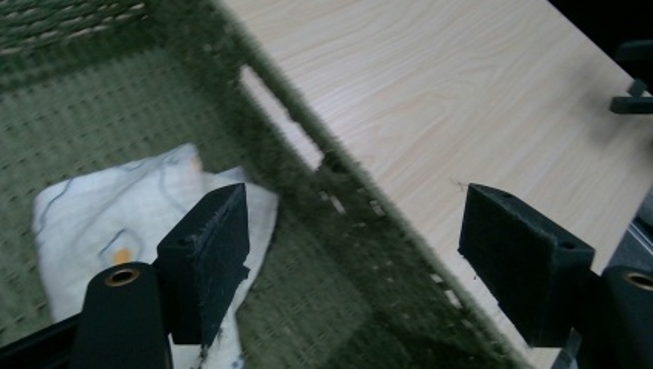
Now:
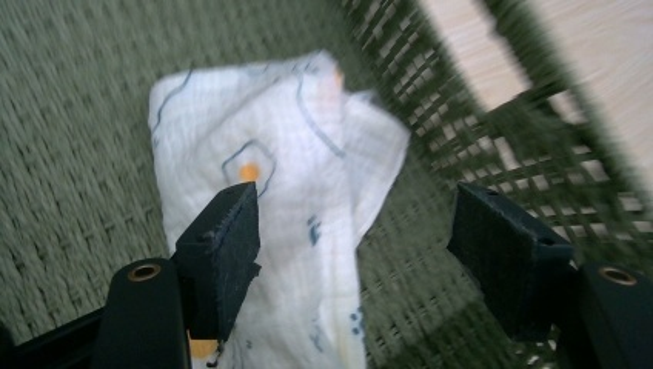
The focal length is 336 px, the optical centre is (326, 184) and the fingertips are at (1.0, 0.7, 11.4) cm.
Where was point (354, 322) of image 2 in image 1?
[237, 368]
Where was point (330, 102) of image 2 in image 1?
[191, 185]
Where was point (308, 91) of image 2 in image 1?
[170, 180]
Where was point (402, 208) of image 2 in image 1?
[283, 259]
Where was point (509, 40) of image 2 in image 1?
[300, 123]
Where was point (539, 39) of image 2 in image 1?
[312, 122]
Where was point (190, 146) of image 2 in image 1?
[70, 243]
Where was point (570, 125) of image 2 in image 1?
[349, 178]
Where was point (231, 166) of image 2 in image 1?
[107, 253]
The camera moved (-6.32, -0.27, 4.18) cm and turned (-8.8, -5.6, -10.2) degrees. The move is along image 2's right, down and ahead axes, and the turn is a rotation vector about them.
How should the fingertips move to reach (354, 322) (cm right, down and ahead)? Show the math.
Same point in image 1: (237, 368)
Lens distortion: small
With the camera's turn undone = (237, 368) rotated by (8.8, 5.6, 10.2) degrees = (252, 289)
Shift in x = 252 - 354 = -102 px
Pixels from centre = 252 - 326 = -74 px
Depth = (focal length * move right - pixels from centre * move ahead) / shift = (336 * (-6.32) - (-74) * 4.18) / (-102) = (-2123.52 - (-309.32)) / (-102) = -1814.2 / (-102) = 17.8 cm
Right of the camera = (x - centre x) * depth / focal length = (354 - 326) * 17.8 / 336 = 1.5 cm
Down from the camera = (y - centre y) * depth / focal length = (322 - 184) * 17.8 / 336 = 7.3 cm
Offset = (right, down, depth) - fingertips = (1.5, 7.3, 17.8) - (1.0, 0.7, 11.4) = (0.5, 6.6, 6.4) cm
Would closing now pinch that exact spot? no
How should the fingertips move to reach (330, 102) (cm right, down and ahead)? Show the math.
Same point in image 1: (191, 185)
Lens distortion: small
With the camera's turn undone = (191, 185) rotated by (8.8, 5.6, 10.2) degrees = (232, 113)
Shift in x = 232 - 330 = -98 px
Pixels from centre = 232 - 326 = -94 px
Depth = (focal length * move right - pixels from centre * move ahead) / shift = (336 * (-6.32) - (-94) * 4.18) / (-98) = (-2123.52 - (-392.92)) / (-98) = -1730.6 / (-98) = 17.7 cm
Right of the camera = (x - centre x) * depth / focal length = (330 - 326) * 17.7 / 336 = 0.2 cm
Down from the camera = (y - centre y) * depth / focal length = (102 - 184) * 17.7 / 336 = -4.3 cm
Offset = (right, down, depth) - fingertips = (0.2, -4.3, 17.7) - (1.0, 0.7, 11.4) = (-0.8, -5.0, 6.3) cm
Would closing now pinch that exact spot? no
